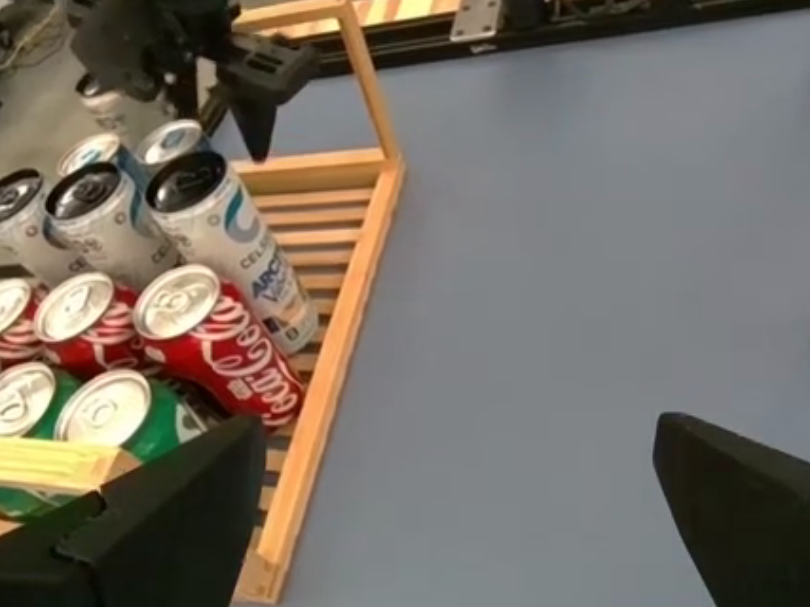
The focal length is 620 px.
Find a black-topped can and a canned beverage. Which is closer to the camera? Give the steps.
Black-topped can: at (8, 213), depth ≈ 38.3 cm
Canned beverage: at (205, 215), depth ≈ 34.5 cm
Compare the depths: 34.5 < 38.3
Closer: canned beverage
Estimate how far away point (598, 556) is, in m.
0.325
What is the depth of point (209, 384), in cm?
34.9
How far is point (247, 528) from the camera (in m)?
0.099
